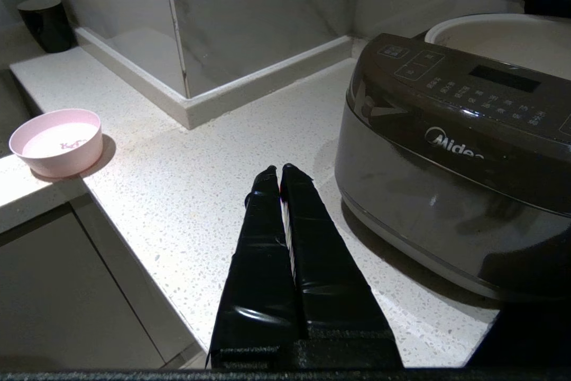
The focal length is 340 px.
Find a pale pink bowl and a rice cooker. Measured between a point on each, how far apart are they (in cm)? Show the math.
Pale pink bowl: at (56, 142), depth: about 50.0 cm
Rice cooker: at (464, 162), depth: about 22.3 cm
Offset across the image: about 43.8 cm
Depth offset = 50.0 - 22.3 = 27.7 cm
Straight-line distance = sqrt(offset across the image^2 + depth offset^2) = sqrt(43.8^2 + 27.7^2) = 51.8 cm
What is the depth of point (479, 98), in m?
0.222
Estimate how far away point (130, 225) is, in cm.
40.0
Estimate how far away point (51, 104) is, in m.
0.601
